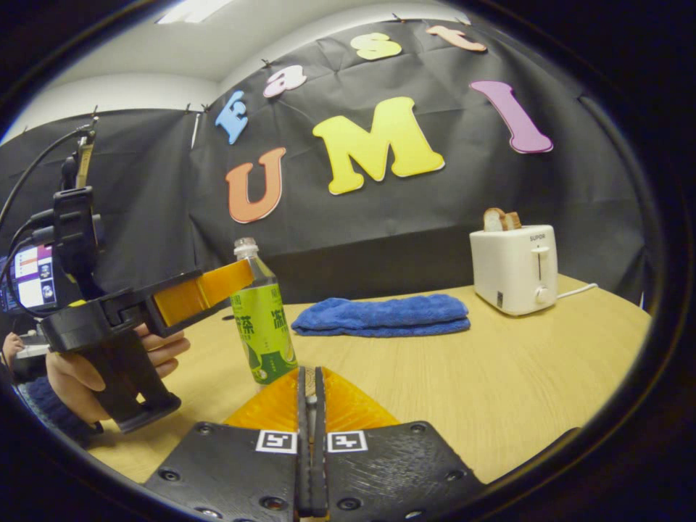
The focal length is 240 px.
Depth ordering question: pixel (438,164) in front of pixel (384,336) relative to the camera?
(1) No (2) Yes
Answer:
(1)
Is it pixel (233,332) or pixel (273,125) that's closer to the camera?
(1) pixel (273,125) (2) pixel (233,332)
Answer:
(2)
For this image, determine the depth of pixel (177,230).
(1) 18 inches (2) 79 inches (3) 37 inches
Answer:
(3)
Report the depth value at pixel (346,121).
(1) 120 inches (2) 71 inches (3) 43 inches (4) 25 inches
Answer:
(4)
From the camera, how far is pixel (296,130)?
(1) 59 inches (2) 7 inches (3) 14 inches (4) 29 inches
Answer:
(4)
What's the distance between pixel (346,121) and pixel (273,125)?
(1) 7 inches (2) 13 inches
Answer:
(2)
